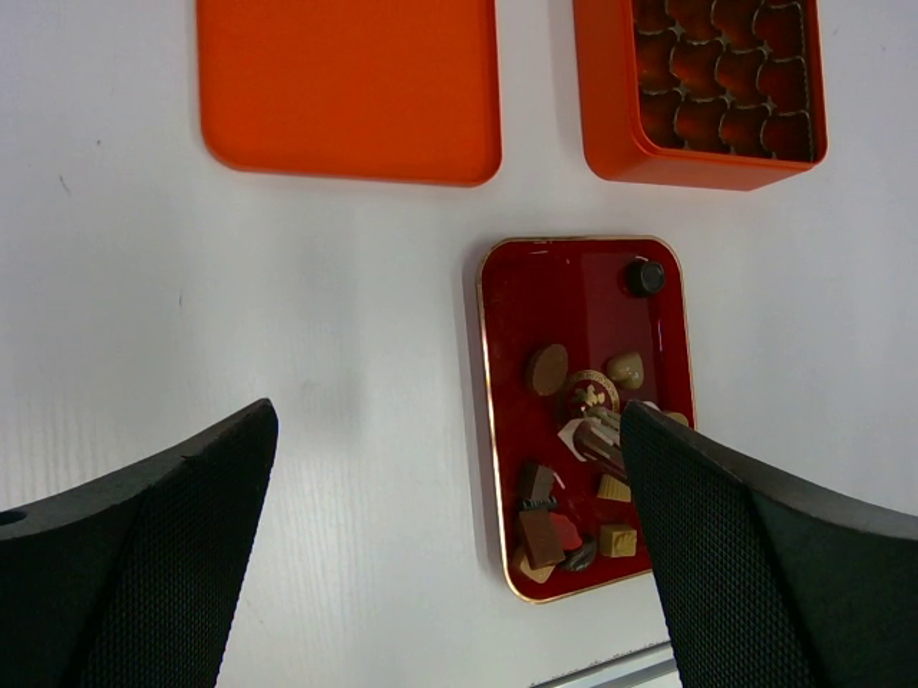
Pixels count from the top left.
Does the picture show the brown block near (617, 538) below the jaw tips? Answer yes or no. Yes.
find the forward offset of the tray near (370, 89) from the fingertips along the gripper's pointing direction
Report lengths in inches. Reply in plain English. Along where the gripper points, the separation between its tips and the tray near (370, 89) is 10.6 inches.
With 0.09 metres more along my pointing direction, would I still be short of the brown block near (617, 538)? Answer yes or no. No.
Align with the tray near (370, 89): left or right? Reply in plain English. With respect to the fingers, the tray near (370, 89) is located on the left.
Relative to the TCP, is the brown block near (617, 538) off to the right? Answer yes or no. Yes.
